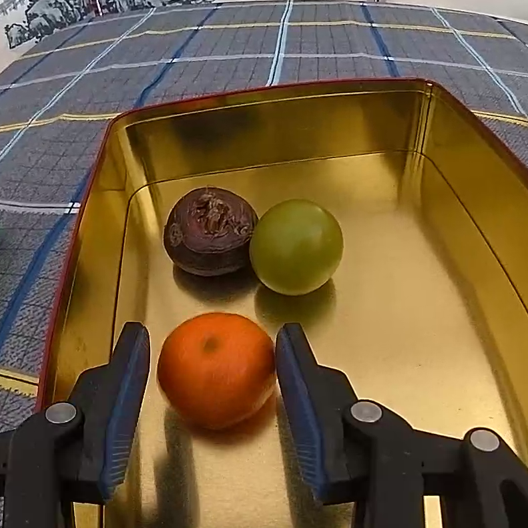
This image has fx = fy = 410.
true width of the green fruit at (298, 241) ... 35 mm.
